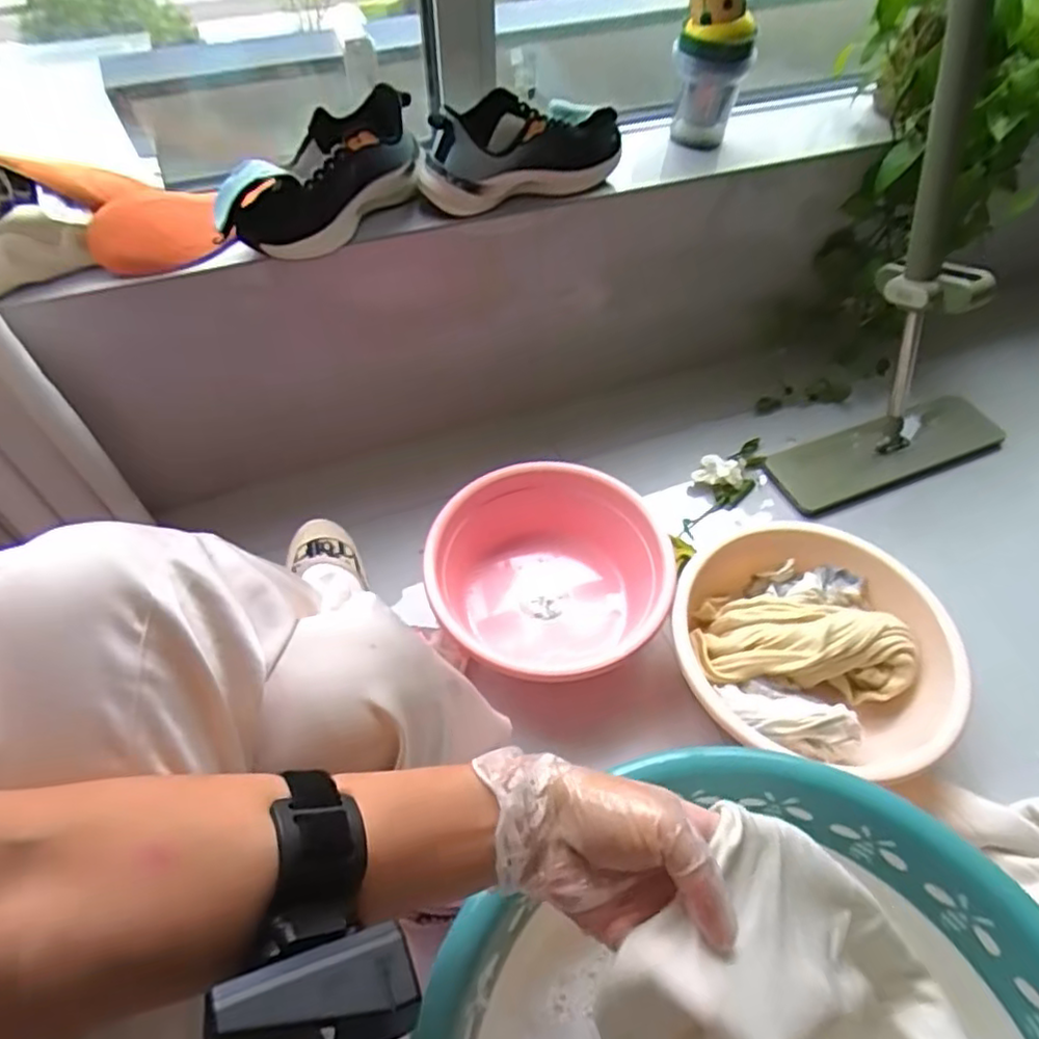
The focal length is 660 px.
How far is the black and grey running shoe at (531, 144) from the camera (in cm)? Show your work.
Edges: (417, 167), (618, 125)
Real size parallel to the image plane ≈ 26.1 cm
Size in pixels = √((618 − 417)² + (167 − 125)²) = 205 px
Depth = focal length × real size / size in pixels = 660 × 26.1 / 205 = 84.0 cm
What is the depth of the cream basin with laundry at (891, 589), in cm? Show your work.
Edges: (674, 648), (966, 650)
Real size parallel to the image plane ≈ 36.5 cm
Size in pixels = √((966 − 674)² + (650 − 648)²) = 292 px
Depth = focal length × real size / size in pixels = 660 × 36.5 / 292 = 82.5 cm
